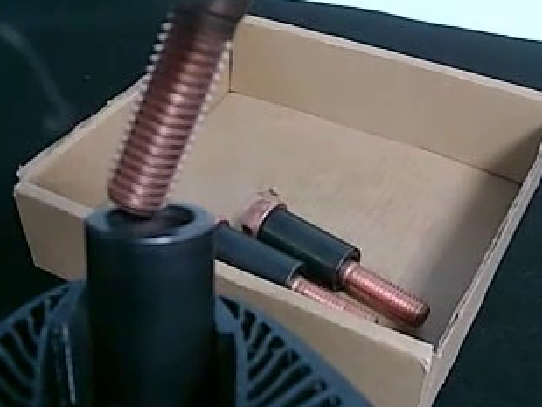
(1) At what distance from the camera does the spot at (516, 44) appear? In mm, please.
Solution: 465 millimeters
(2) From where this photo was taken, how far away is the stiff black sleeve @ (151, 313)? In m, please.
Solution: 0.111 meters
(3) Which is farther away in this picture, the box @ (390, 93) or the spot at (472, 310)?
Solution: the box @ (390, 93)
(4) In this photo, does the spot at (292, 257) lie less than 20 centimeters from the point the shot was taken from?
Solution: no
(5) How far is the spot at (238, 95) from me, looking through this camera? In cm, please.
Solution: 40.6 centimeters
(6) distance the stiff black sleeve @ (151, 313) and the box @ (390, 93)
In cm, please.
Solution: 27.2 centimeters
